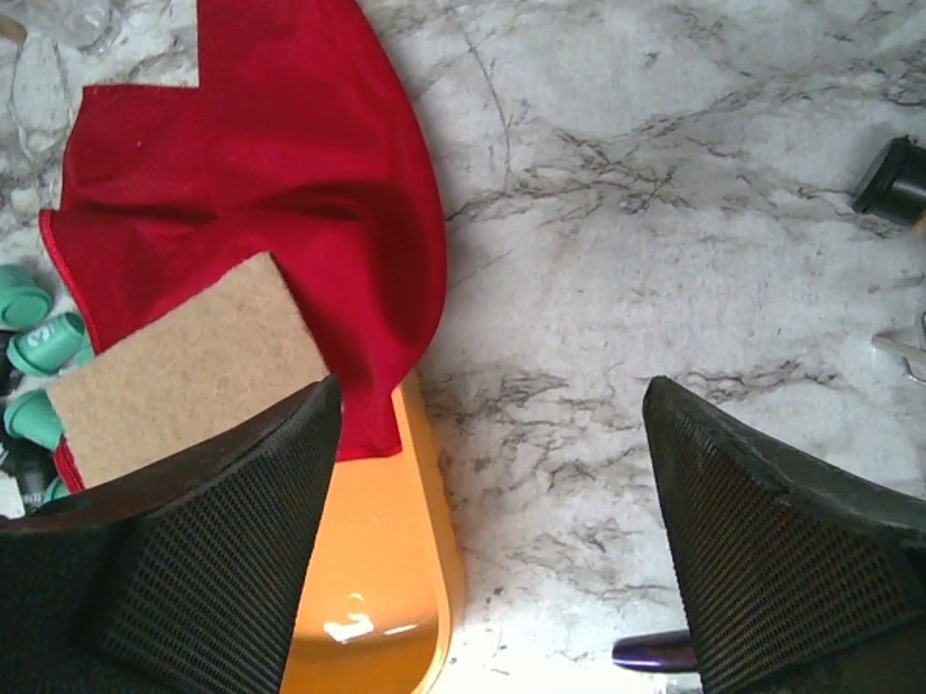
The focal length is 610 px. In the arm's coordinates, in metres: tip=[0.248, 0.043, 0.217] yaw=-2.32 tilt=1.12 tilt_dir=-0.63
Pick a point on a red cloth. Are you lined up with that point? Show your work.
Red cloth: pixel (291, 157)
Going straight down, the gripper lands at: (582, 438)
Gap right in the picture ~ -0.179 m
Gap up in the picture ~ 0.181 m
Picture right, in the arm's axes = (cos(yaw), sin(yaw)) = (cos(-2.32), sin(-2.32)) = (-0.681, -0.732)
Picture up, in the arm's axes = (-sin(yaw), cos(yaw)) = (0.732, -0.681)
Move = gap right * picture right + gap up * picture up = -0.179 * (-0.681, -0.732) + 0.181 * (0.732, -0.681) = (0.254, 0.008) m
New position = tip + move = (0.248, 0.043) + (0.254, 0.008) = (0.502, 0.051) m
Distance to move = sqrt(0.254**2 + 0.008**2) = 0.254 m
Lined up (within 0.02 m)? 0.254 >= 0.02, so no
